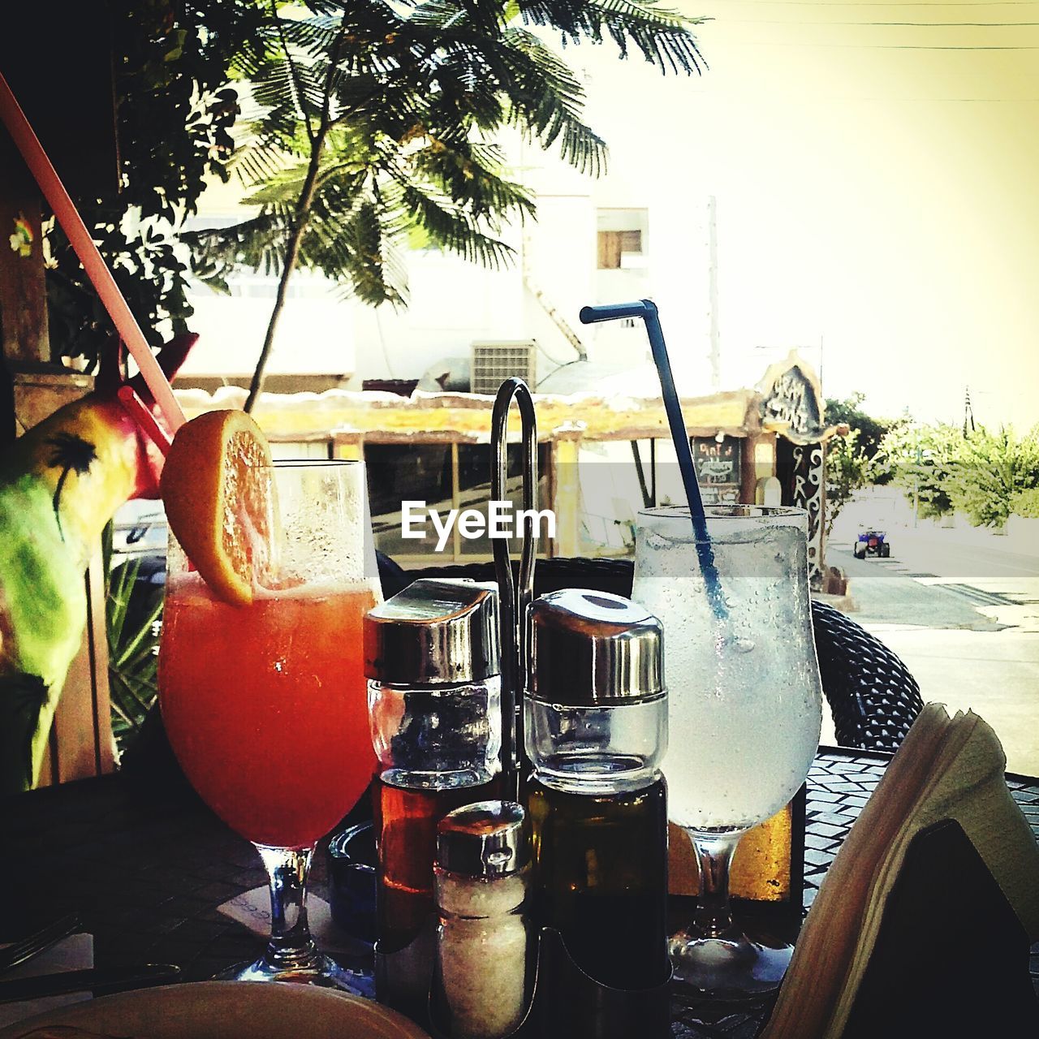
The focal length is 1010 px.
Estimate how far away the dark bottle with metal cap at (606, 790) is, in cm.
40.6
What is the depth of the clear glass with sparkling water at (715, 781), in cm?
51.0
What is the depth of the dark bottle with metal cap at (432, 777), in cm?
41.8
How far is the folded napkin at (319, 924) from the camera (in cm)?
56.2
